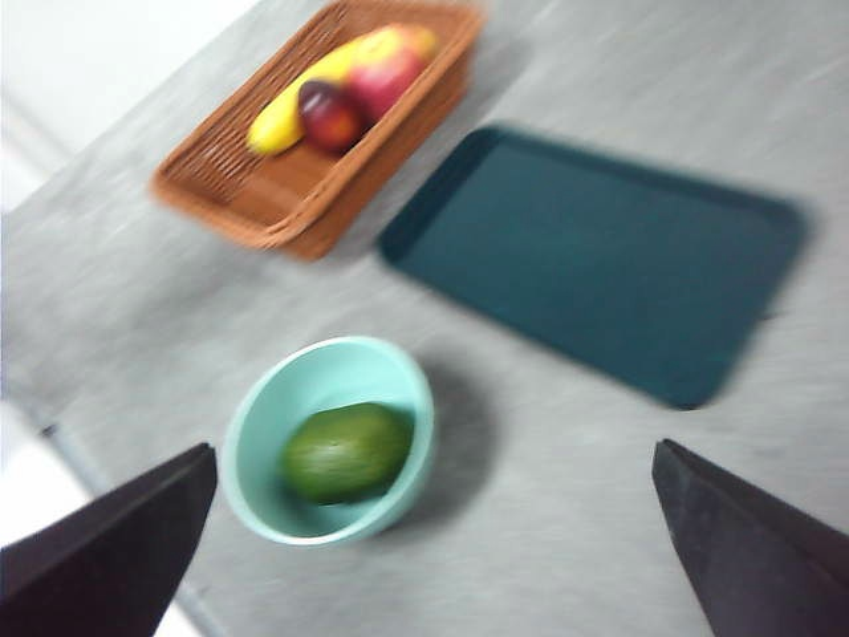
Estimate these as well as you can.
> By how much, and which way, is the dark tray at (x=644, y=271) off to the side of the gripper?
(a) 133 mm to the right
(b) 133 mm to the left
a
> The bowl at (x=337, y=372), relative to the gripper: left side or right side?
(a) right
(b) left
b
> Approach-axis distance from fingertips to the dark tray, please.
(a) 148 mm
(b) 263 mm
b
> How far is it, along the gripper's heading, from the fingertips to the bowl at (x=337, y=372)?
(a) 236 mm
(b) 119 mm
a
